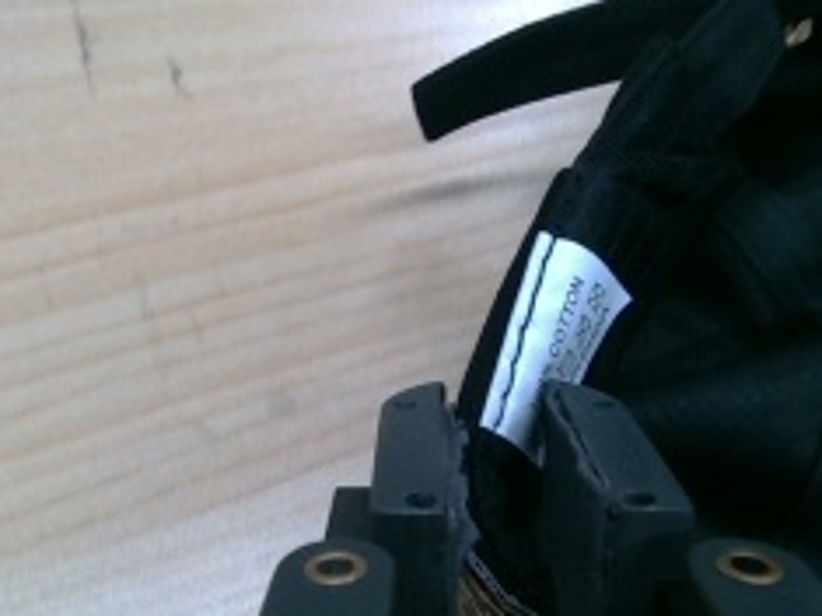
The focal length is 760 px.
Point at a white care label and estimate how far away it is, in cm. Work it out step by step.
Position in the image: (571, 299)
Endpoints: (491, 427), (593, 252)
Size in pixels = √((593 - 491)² + (427 - 252)²) = 203 px
True size ≈ 2.8 cm
Depth = focal length × true size / size in pixels = 760 × 2.8 / 203 = 10.5 cm
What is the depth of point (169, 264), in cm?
16.7
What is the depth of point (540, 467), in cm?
9.9
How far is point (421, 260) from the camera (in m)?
0.175
